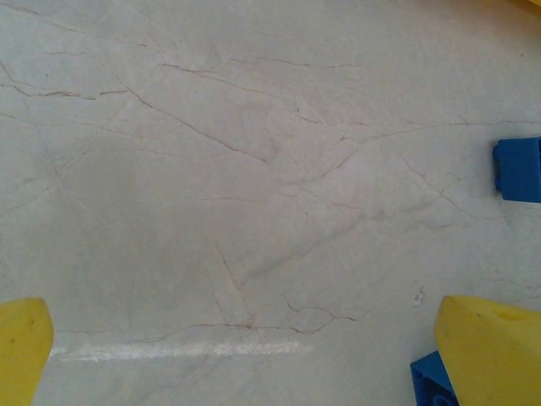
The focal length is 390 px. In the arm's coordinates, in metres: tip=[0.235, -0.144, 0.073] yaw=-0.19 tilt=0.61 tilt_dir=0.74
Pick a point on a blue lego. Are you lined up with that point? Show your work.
Blue lego: at (526, 161)
Spot straight below the gripper: (183, 267)
Error right in the image: about 0.163 m
Error up in the image: about 0.041 m
Image right, in the arm's axes = (cos(yaw), sin(yaw)) = (cos(-0.19), sin(-0.19)) = (0.982, -0.189)
Image up, in the arm's axes = (-sin(yaw), cos(yaw)) = (0.189, 0.982)
Move = error right * image right + error up * image up = 0.163 * (0.982, -0.189) + 0.041 * (0.189, 0.982) = (0.168, 0.009) m
New position = tip + move = (0.235, -0.144) + (0.168, 0.009) = (0.403, -0.135) m
Distance to move = sqrt(0.168^2 + 0.009^2) = 0.168 m
Lined up (within 0.02 m)? 0.168 >= 0.02, so no
